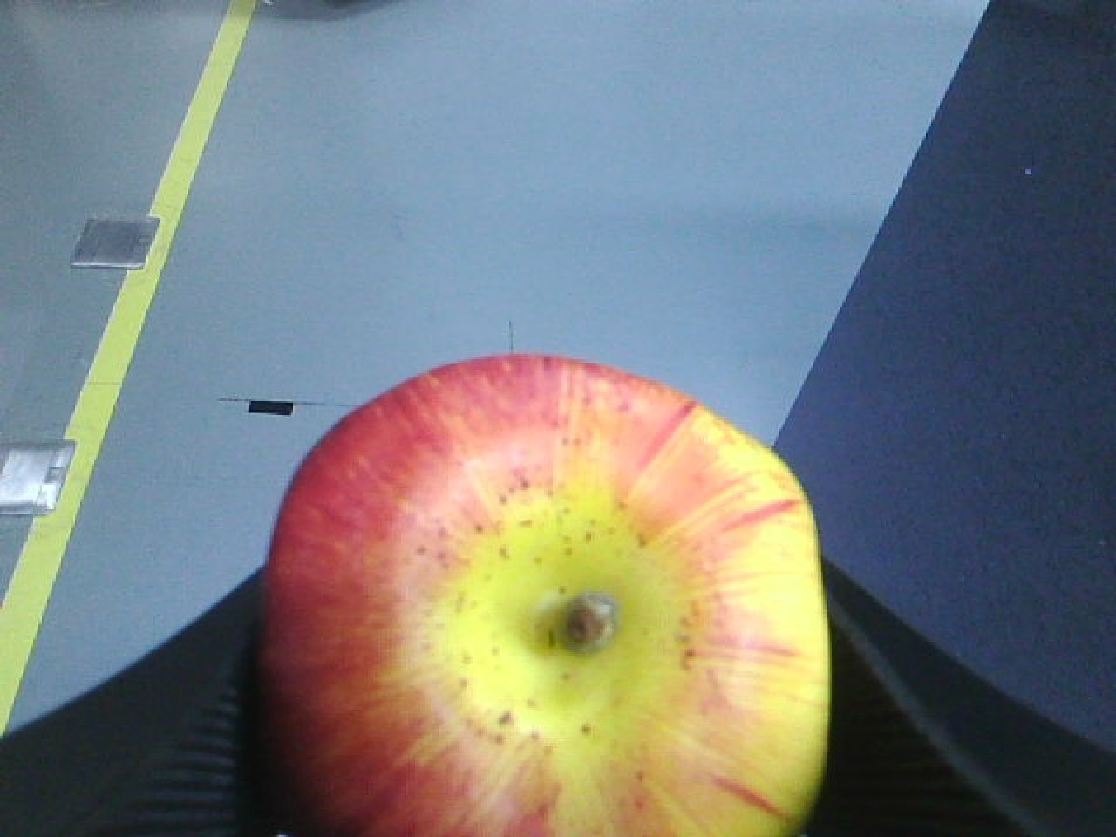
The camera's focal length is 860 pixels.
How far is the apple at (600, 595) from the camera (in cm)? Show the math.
Actual size ~ 6.4 cm
Endpoints: (265, 595), (822, 595)
Size in the image = 822 - 265 = 557 px
Depth = focal length * actual size / size in the image = 860 * 6.4 / 557 = 9.9 cm
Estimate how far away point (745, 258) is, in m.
1.47
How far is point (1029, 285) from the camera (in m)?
0.58
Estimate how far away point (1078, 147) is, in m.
0.53
